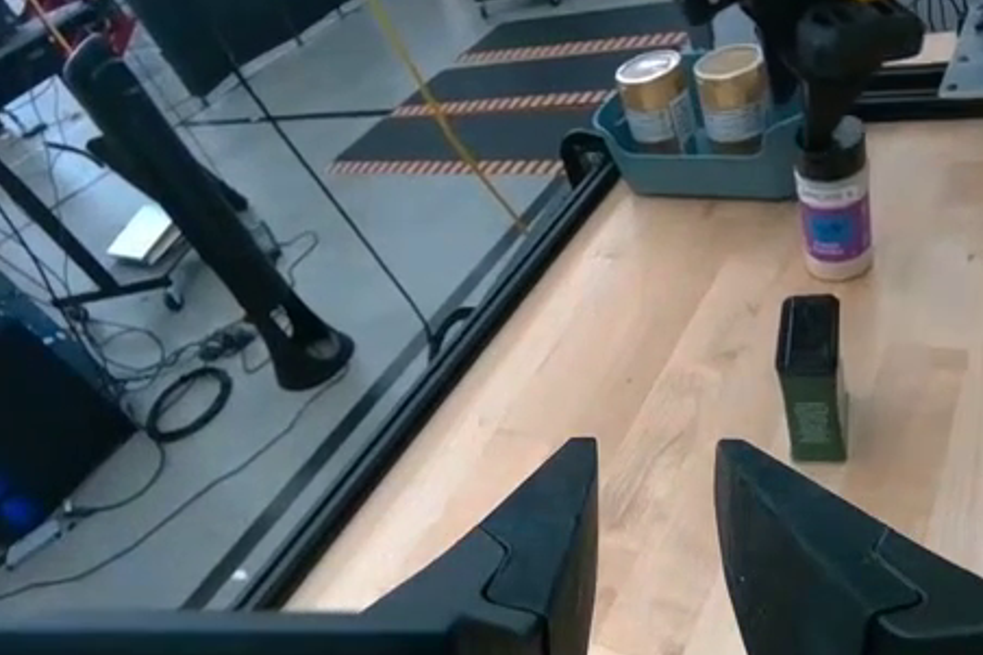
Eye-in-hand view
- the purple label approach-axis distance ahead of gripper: 385 mm.
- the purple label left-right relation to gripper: Right.
